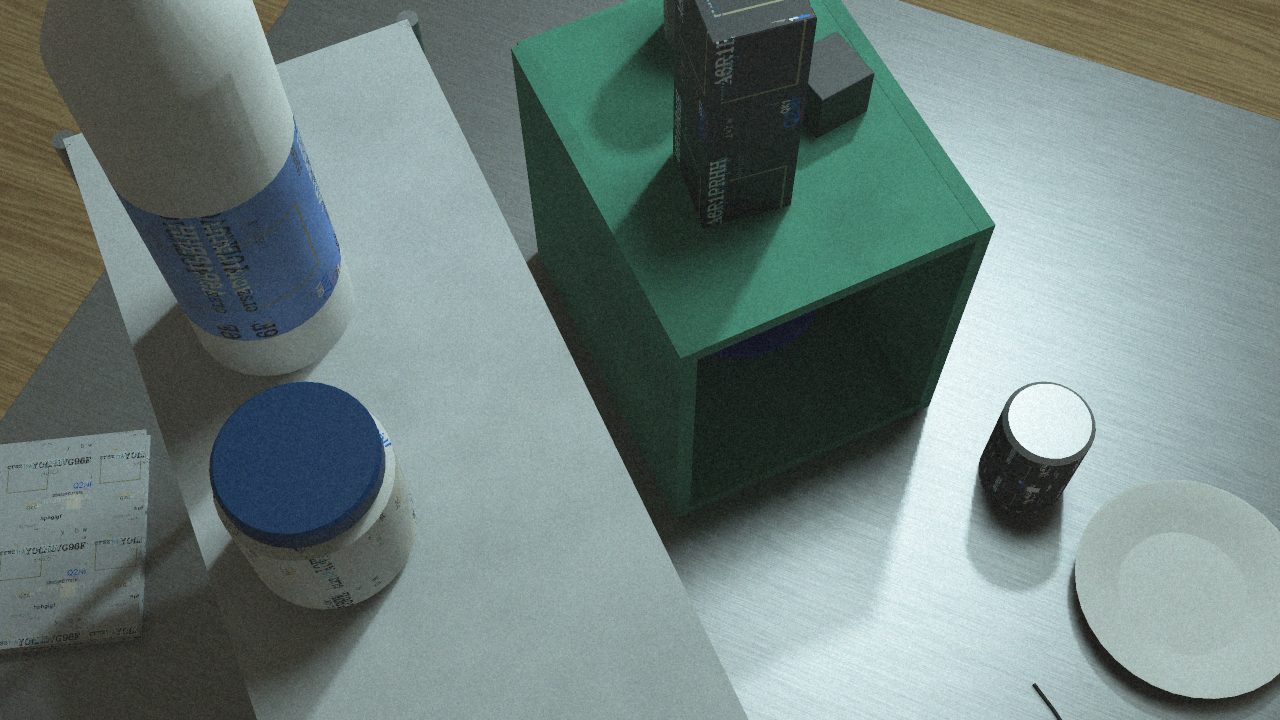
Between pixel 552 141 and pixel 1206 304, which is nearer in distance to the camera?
pixel 552 141

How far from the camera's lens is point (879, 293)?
4.261 ft

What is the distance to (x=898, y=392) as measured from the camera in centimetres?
132.3

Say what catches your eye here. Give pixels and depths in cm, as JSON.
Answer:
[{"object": "box", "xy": [740, 102], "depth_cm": 95.1}, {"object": "jar", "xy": [313, 495], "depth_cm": 67.4}]

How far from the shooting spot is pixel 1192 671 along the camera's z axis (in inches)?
47.57

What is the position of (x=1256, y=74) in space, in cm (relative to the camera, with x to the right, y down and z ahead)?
(101.2, -46.9, 247.8)

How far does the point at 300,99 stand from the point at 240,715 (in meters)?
0.555

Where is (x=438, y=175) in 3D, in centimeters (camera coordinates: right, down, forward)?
(-11.6, -10.6, 86.8)

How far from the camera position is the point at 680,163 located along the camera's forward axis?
108.6 centimetres

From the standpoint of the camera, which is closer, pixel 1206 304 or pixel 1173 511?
pixel 1173 511

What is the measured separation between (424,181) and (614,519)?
0.772 ft

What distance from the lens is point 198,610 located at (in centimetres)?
125.1

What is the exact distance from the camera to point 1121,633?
122.3 centimetres

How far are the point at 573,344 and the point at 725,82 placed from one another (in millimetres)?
476

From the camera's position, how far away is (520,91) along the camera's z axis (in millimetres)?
1179

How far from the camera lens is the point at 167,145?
2.047ft

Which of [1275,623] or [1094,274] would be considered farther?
[1094,274]

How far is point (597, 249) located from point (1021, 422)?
36.6cm
